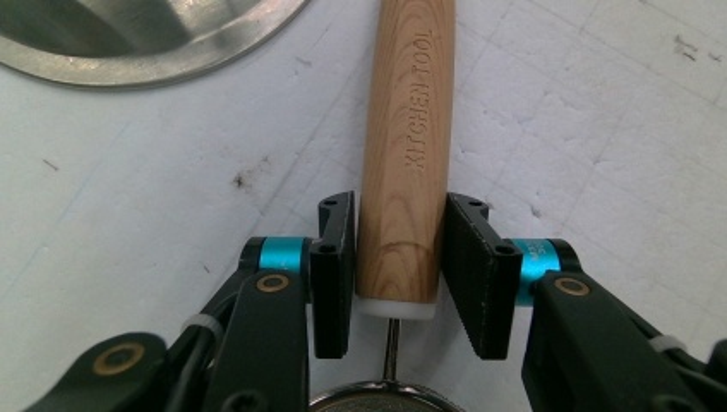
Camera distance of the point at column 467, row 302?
3.1 inches
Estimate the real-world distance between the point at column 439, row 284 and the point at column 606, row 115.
3.0 inches
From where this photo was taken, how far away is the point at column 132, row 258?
4.3 inches
